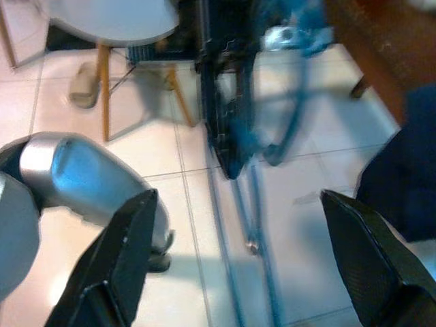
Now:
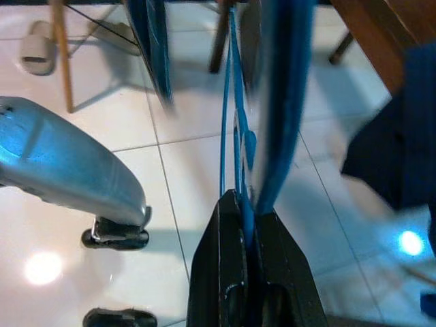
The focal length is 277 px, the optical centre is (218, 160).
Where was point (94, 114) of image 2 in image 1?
[127, 143]
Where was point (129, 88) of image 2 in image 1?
[159, 120]
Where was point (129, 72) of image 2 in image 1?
[160, 106]
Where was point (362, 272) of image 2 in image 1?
hidden
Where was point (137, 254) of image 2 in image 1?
[159, 277]
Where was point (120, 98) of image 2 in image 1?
[150, 129]
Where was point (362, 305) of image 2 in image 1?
out of view
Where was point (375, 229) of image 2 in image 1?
hidden
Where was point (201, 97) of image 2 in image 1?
hidden
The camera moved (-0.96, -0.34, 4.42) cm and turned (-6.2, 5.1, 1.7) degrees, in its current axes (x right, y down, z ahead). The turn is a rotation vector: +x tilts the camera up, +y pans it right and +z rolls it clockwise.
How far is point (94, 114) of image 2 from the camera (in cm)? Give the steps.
Match in image 1: (127, 143)
Lens distortion: small
Corrected for the turn = (127, 143) rotated by (6.2, -5.1, -1.7) degrees = (96, 115)
Shift in x = 96 - 94 = 2 px, too small to triangulate
Depth ≈ 90.7 cm
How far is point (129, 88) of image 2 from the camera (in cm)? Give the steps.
Match in image 1: (159, 120)
Lens distortion: small
Corrected for the turn = (159, 120) rotated by (6.2, -5.1, -1.7) degrees = (129, 90)
Shift in y = 90 - 88 = 2 px, too small to triangulate
Depth ≈ 95.8 cm
